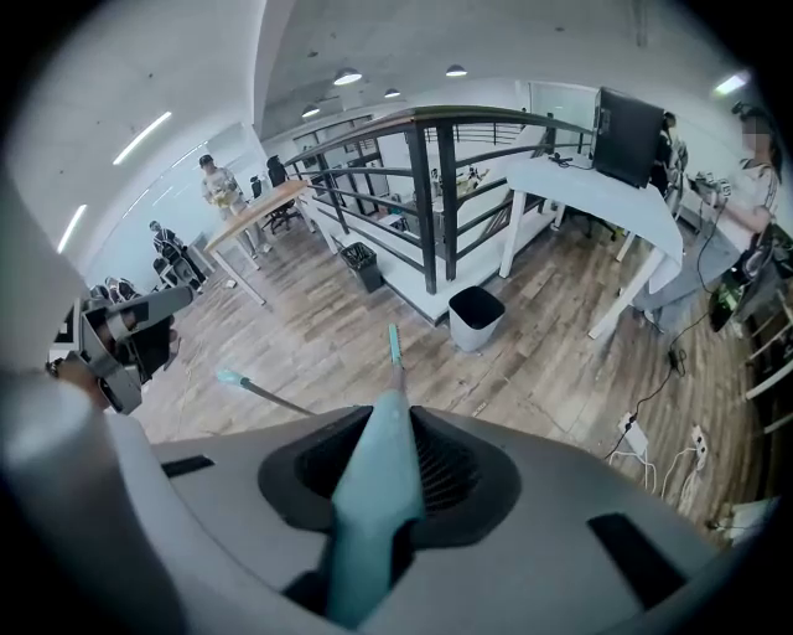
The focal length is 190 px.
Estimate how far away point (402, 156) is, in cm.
633.8
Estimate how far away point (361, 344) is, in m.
1.147
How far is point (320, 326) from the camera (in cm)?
130.6
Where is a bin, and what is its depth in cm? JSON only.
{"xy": [369, 272], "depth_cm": 126.2}
